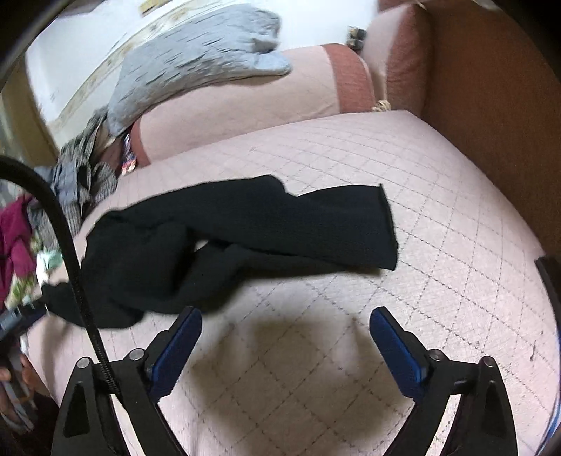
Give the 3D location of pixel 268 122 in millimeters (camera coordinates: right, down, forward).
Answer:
(-33, -330, 500)

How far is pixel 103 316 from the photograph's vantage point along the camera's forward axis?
0.18 m

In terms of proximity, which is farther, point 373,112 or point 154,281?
point 373,112

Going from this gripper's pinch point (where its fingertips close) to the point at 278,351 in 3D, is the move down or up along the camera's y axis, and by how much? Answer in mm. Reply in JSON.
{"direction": "down", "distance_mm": 41}

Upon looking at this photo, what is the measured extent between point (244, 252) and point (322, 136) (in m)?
0.31

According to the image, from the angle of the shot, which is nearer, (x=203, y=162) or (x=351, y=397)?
(x=351, y=397)

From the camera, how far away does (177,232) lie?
0.21 m

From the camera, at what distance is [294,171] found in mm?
307

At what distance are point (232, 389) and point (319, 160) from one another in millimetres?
317

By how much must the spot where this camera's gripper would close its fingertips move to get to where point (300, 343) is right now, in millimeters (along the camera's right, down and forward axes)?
(13, 35, 21)

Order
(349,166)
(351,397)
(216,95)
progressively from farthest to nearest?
(216,95), (349,166), (351,397)

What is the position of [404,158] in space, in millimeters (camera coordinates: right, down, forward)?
(201, -145, 288)

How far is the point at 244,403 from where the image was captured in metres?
0.13

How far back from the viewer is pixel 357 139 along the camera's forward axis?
0.35 meters

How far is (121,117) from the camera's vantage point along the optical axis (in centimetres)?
49.7

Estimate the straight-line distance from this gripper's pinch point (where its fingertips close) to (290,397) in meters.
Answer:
0.07

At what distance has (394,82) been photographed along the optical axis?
1.235 ft

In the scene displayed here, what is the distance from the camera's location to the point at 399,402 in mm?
103

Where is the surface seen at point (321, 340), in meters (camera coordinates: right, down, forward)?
(0.030, 0.069, 0.149)

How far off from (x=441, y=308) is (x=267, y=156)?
34.0 cm

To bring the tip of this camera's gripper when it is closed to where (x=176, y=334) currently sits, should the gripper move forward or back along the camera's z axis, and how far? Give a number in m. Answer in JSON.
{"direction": "back", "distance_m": 0.047}

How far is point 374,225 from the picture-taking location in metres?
0.18

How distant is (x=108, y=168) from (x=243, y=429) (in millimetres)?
822

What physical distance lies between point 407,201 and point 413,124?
34.9 centimetres

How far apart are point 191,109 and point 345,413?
69.2cm

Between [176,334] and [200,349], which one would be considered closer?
[176,334]

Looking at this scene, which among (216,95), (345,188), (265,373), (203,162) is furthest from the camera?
(216,95)
